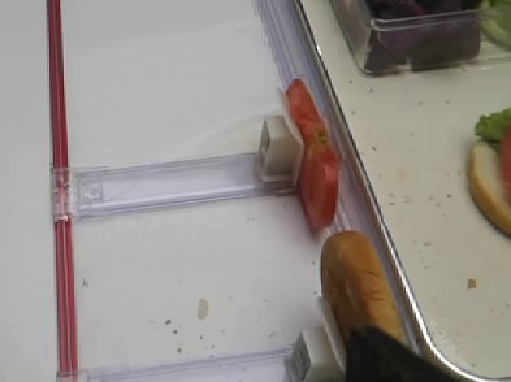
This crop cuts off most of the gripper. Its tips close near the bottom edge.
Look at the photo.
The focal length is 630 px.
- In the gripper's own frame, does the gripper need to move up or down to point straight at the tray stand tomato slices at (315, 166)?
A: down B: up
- A
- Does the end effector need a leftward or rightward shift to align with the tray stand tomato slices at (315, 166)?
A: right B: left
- A
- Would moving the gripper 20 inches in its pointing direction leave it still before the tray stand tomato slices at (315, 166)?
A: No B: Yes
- A
